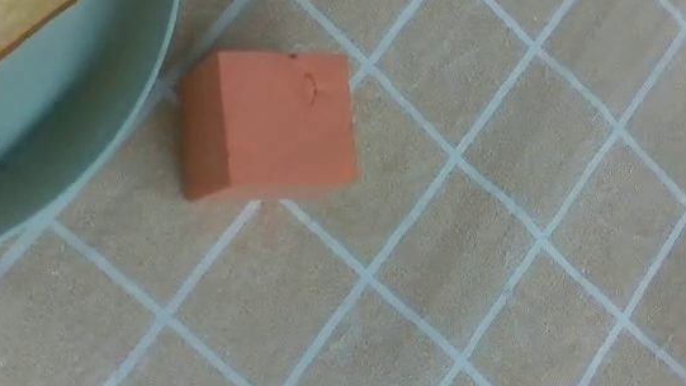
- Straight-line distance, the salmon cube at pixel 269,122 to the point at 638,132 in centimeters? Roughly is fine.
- 15cm
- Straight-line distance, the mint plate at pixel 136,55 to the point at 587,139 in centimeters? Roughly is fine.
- 15cm
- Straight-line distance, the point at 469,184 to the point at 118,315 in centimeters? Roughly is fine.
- 12cm
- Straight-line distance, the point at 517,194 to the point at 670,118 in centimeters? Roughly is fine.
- 7cm
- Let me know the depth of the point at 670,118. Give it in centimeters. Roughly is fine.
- 39cm
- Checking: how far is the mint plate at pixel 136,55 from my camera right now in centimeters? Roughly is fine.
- 30cm
